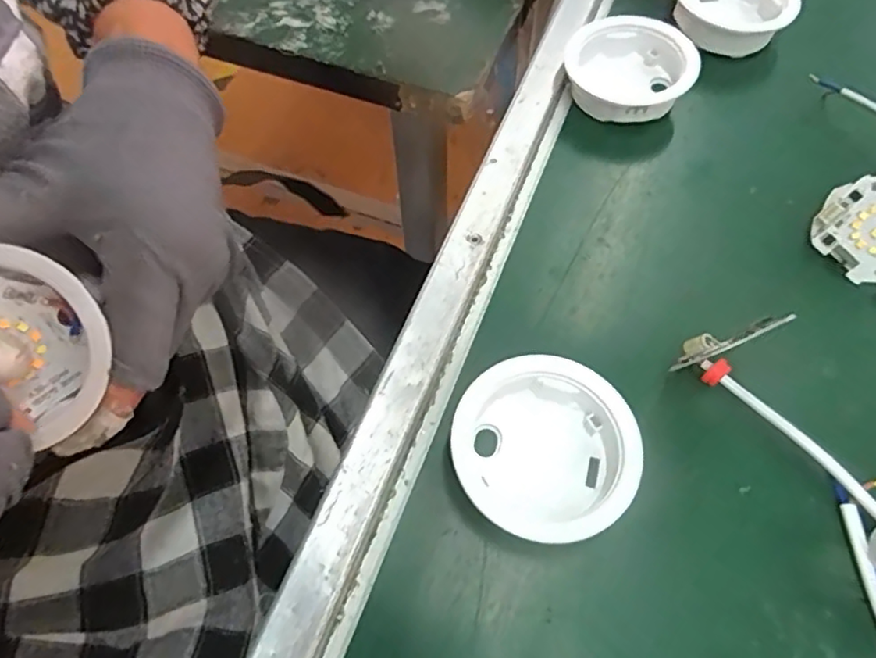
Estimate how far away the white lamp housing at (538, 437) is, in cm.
24.2
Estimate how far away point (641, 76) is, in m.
0.338
